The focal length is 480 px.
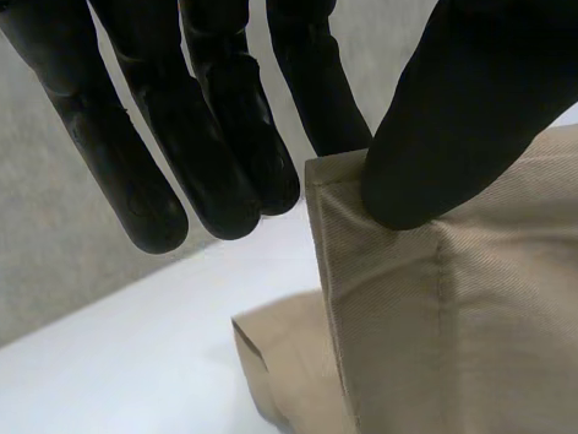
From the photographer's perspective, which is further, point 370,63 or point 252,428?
point 370,63

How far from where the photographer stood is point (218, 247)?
2.481 feet

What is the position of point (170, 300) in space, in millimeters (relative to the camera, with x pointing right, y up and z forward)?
(-156, -112, 630)

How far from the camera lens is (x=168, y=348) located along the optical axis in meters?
0.52

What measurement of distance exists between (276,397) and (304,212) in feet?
1.37

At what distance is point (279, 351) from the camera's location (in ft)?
1.37

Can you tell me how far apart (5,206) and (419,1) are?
28.29 inches

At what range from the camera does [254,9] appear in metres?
0.72

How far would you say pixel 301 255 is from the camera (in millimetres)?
624

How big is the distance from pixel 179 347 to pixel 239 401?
0.14m

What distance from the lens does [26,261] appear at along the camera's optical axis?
2.228 feet

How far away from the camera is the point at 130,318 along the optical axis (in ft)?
2.04

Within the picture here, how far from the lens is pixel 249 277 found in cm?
61.5

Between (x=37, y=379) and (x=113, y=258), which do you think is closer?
(x=37, y=379)

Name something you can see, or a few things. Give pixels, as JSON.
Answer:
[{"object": "shorts", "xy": [479, 350]}]

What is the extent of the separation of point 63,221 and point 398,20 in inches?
24.38

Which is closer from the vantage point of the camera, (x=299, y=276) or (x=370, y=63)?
(x=299, y=276)

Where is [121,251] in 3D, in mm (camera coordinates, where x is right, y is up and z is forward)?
(-254, -54, 726)
